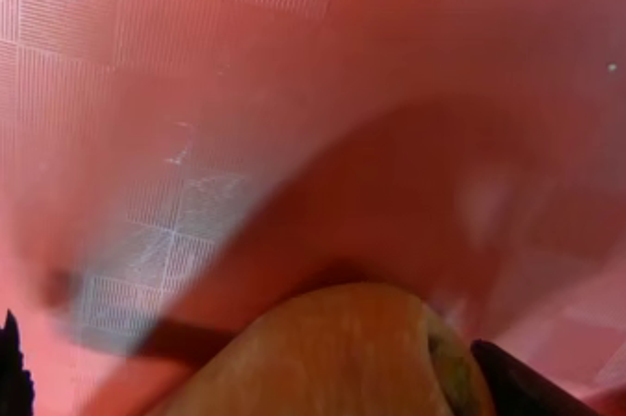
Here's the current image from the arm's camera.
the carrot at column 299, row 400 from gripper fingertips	2.3 centimeters
